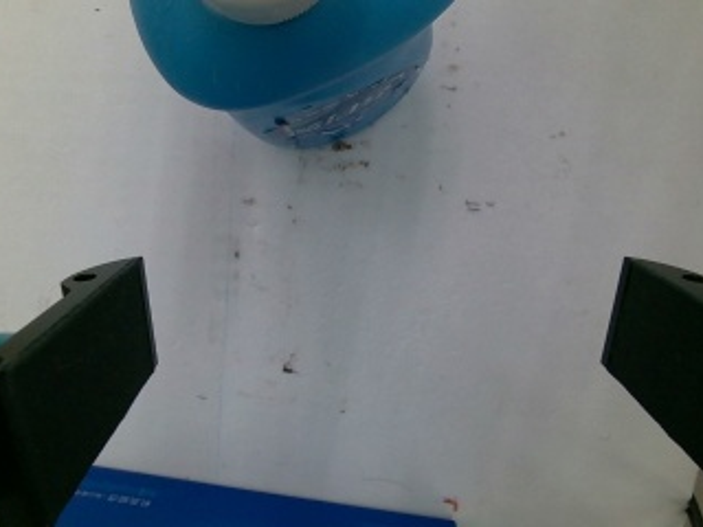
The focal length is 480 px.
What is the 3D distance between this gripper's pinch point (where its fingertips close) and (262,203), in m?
0.17

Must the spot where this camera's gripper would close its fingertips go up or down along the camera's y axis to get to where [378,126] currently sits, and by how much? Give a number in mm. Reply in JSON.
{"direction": "up", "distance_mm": 83}

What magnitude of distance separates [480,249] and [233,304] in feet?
0.48

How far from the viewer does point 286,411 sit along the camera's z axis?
0.966ft

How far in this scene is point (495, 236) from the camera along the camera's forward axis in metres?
0.27

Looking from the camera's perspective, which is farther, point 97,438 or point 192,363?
point 192,363

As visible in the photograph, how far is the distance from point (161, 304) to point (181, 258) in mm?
32

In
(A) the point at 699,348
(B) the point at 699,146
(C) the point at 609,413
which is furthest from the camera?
(C) the point at 609,413

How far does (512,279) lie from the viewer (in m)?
0.28

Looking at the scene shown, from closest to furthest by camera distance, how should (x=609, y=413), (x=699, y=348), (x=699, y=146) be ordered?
1. (x=699, y=348)
2. (x=699, y=146)
3. (x=609, y=413)

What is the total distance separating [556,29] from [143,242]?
10.10 inches

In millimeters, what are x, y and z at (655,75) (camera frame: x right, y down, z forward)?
(161, -100, 256)

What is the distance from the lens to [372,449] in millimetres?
298

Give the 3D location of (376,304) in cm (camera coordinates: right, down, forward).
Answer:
(1.5, 2.4, 28.1)

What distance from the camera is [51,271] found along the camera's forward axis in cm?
28.1

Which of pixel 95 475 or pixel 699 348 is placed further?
pixel 95 475

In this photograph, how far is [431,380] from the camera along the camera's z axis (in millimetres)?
289

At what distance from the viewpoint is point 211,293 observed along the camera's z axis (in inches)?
11.08

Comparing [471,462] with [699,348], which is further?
[471,462]

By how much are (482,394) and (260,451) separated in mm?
143

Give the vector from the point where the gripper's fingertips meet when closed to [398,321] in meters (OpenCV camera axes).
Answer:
(0.022, 0.027, 0.169)

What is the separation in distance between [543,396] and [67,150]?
12.42 inches

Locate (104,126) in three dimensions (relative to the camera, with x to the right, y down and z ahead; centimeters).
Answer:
(-14.0, -7.8, 26.5)

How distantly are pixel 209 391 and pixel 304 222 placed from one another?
0.398ft

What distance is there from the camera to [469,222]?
0.891 ft

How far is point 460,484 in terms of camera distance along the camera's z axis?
30.1 centimetres

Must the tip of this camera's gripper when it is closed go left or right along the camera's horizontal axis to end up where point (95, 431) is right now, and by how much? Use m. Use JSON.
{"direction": "left", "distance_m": 0.048}
